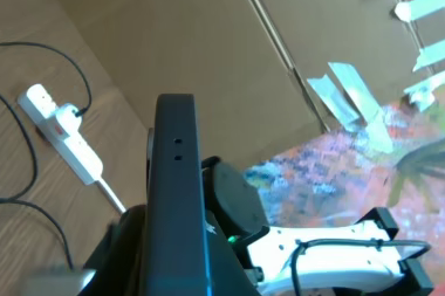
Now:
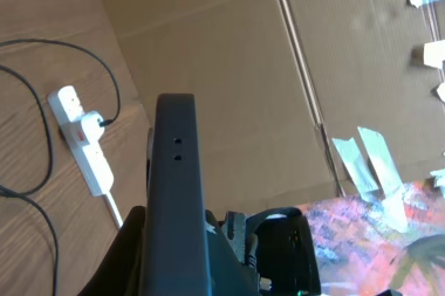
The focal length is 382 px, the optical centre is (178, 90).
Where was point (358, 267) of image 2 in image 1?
[356, 194]
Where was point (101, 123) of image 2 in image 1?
[76, 113]
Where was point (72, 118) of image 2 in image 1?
[46, 115]
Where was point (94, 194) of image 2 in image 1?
[86, 183]
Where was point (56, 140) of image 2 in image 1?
[36, 140]
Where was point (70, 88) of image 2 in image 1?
[38, 86]
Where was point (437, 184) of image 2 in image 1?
[412, 100]
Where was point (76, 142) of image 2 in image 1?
[56, 137]
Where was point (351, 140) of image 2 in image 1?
[325, 77]
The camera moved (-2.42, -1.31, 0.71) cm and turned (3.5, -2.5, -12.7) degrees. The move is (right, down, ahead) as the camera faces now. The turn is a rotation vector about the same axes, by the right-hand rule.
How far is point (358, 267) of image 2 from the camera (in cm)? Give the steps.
Match in image 1: (356, 194)
Lens distortion: small
Corrected for the turn = (356, 194) rotated by (-3.5, 2.5, 12.7) degrees = (350, 262)
Shift in x = 350 - 358 = -8 px, too small to triangulate
Depth by eye ≈ 108.3 cm
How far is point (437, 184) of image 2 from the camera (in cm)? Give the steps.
Match in image 1: (412, 100)
Lens distortion: small
Corrected for the turn = (412, 100) rotated by (-3.5, 2.5, 12.7) degrees = (426, 179)
Shift in x = 426 - 437 = -11 px
Pixels from centre = 426 - 178 = 248 px
Depth = (focal length · move right - pixels from centre · move ahead) / shift = (382 · (-2.42) - 248 · 0.71) / (-11) = (-924.44 - 176.08) / (-11) = -1100.52 / (-11) = 100.0 cm
